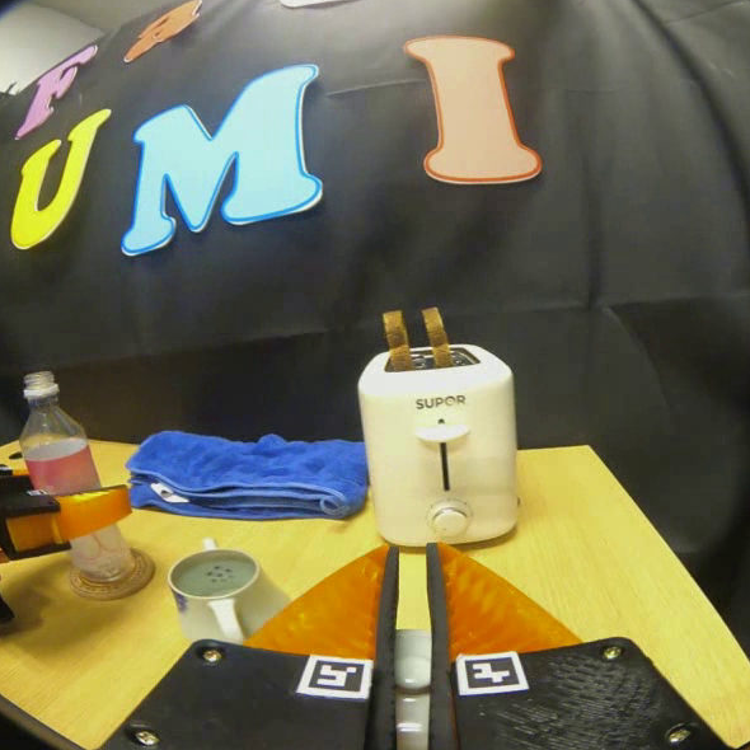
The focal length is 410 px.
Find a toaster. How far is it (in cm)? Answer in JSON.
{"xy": [436, 409], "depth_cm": 29.0}
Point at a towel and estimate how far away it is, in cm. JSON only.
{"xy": [198, 476], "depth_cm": 42.9}
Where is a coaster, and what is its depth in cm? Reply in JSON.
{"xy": [97, 590], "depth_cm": 21.1}
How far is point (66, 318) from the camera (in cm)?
54.2
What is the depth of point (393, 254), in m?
0.499
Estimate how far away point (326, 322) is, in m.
0.518
